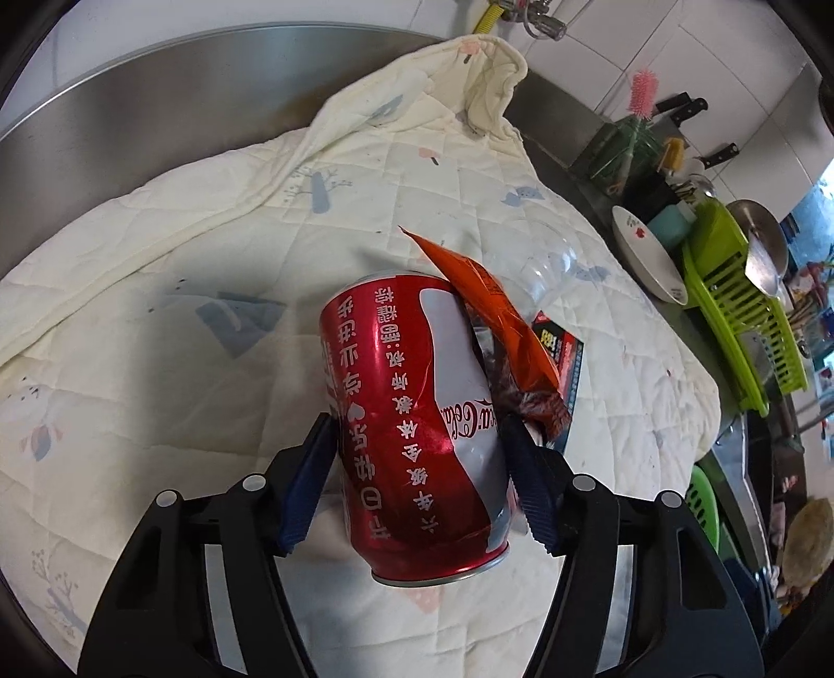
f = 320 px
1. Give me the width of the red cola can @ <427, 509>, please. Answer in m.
A gripper closing on the red cola can @ <427, 509> needs an opening of about 0.052 m.
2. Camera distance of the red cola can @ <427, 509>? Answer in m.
Along the camera's viewing axis, the red cola can @ <427, 509> is 0.085 m out.
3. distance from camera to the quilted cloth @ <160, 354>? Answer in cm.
From where the picture was taken, the quilted cloth @ <160, 354> is about 12.2 cm away.
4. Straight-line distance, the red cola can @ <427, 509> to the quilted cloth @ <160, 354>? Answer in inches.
A straight line from the red cola can @ <427, 509> to the quilted cloth @ <160, 354> would be 5.6 in long.
